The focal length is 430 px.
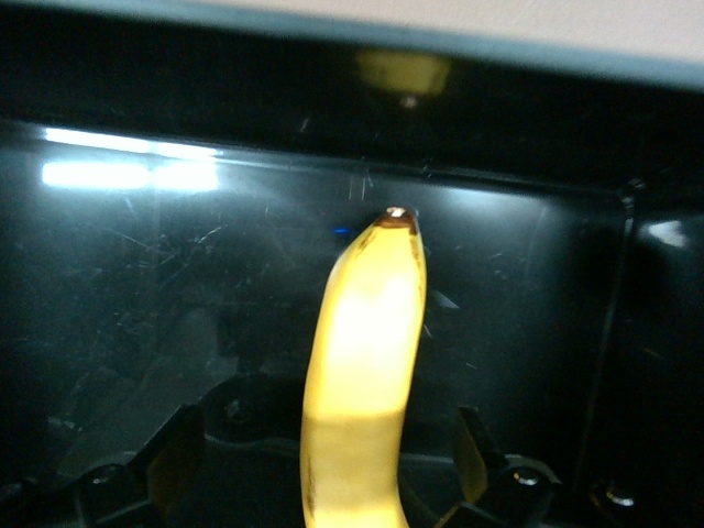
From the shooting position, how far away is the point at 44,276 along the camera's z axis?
0.566 feet

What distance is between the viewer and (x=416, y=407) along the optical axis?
0.580 ft

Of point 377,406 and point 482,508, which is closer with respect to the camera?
point 482,508

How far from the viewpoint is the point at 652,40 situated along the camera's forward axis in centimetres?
15.8

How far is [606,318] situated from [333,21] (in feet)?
0.524

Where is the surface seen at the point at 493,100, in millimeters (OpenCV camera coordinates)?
(30, -37, 93)

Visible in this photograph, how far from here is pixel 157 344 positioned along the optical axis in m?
0.176

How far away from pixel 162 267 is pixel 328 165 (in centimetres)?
7.9

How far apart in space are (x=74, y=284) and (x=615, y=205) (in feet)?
0.721

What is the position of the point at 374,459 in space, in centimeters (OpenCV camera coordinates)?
(0.6, 6.3, 14.0)

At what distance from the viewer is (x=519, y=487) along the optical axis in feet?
0.333

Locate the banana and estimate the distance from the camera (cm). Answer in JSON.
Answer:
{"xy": [365, 374], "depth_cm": 13.6}

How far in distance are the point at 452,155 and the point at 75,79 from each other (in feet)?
0.375

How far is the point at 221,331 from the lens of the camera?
175 mm

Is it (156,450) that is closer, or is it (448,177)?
(156,450)

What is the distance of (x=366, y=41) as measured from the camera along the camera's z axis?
0.238 ft

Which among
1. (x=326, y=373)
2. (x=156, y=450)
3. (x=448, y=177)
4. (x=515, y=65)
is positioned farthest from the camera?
(x=448, y=177)

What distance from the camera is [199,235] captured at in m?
0.170
